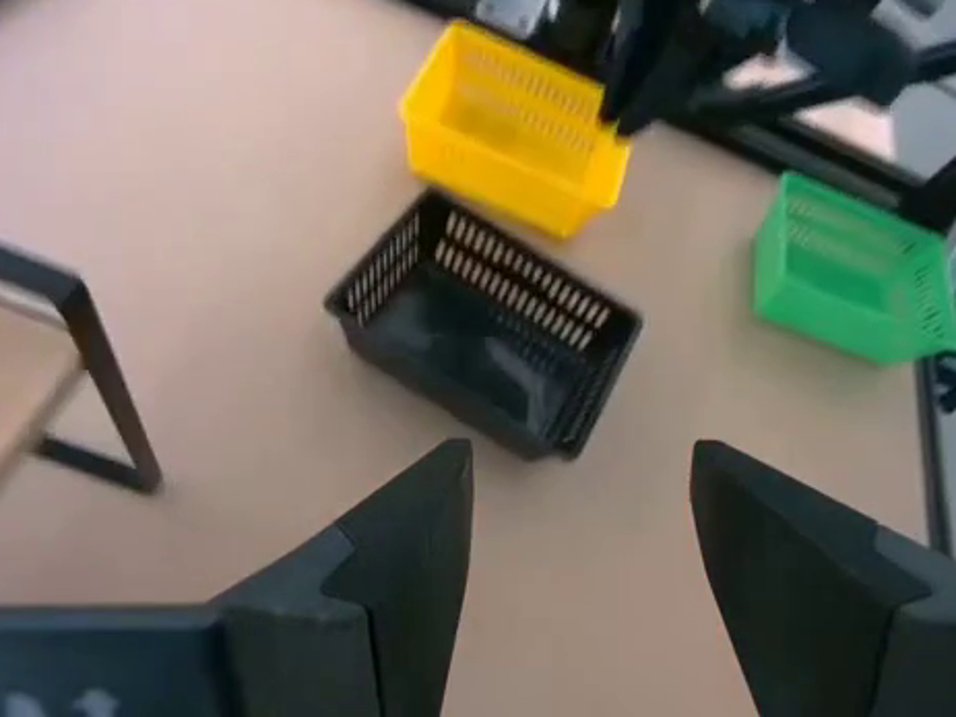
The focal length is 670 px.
**Question:** Could you tell me the width of the black basket at (484, 327)?
**Answer:** Roughly 0.111 meters.

**Question:** Give an estimate of the overall length of the black basket at (484, 327).
**Answer:** Somewhere around 0.161 meters.

